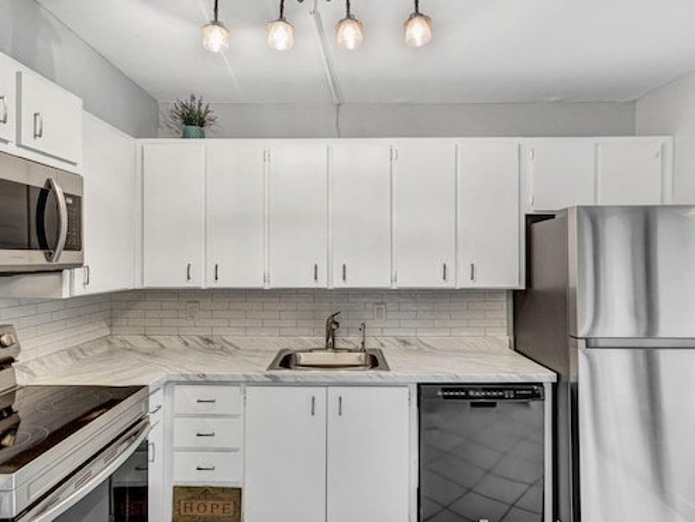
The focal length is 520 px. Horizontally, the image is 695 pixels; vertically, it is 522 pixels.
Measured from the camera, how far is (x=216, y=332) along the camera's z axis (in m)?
3.35

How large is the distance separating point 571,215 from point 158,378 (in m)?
2.10

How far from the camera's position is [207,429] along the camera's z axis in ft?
8.81

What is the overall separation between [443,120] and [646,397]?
198 centimetres

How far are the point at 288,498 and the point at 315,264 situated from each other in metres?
1.24

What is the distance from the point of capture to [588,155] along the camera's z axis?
9.90ft

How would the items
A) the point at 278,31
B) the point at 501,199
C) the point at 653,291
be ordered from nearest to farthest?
1. the point at 278,31
2. the point at 653,291
3. the point at 501,199

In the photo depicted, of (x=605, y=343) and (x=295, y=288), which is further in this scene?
(x=295, y=288)

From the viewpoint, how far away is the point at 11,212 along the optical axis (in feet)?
5.72

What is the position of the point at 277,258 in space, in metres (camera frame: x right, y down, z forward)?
(-0.41, -0.01, 3.01)

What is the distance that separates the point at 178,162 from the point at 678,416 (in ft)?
9.34

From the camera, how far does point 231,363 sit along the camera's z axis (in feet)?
9.56

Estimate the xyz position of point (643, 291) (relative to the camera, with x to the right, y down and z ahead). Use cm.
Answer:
(133, 14, 238)

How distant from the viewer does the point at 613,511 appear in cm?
238

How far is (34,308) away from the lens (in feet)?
8.15

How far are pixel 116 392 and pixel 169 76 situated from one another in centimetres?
177

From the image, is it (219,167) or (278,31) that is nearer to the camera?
(278,31)

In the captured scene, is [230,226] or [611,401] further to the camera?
[230,226]

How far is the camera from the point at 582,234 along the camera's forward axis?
239cm

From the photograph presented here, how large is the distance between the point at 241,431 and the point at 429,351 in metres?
1.23

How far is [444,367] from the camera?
278 cm

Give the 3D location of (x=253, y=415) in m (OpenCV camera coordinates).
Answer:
(-0.49, 0.79, 2.68)

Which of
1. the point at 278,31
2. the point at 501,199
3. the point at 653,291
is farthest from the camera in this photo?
the point at 501,199
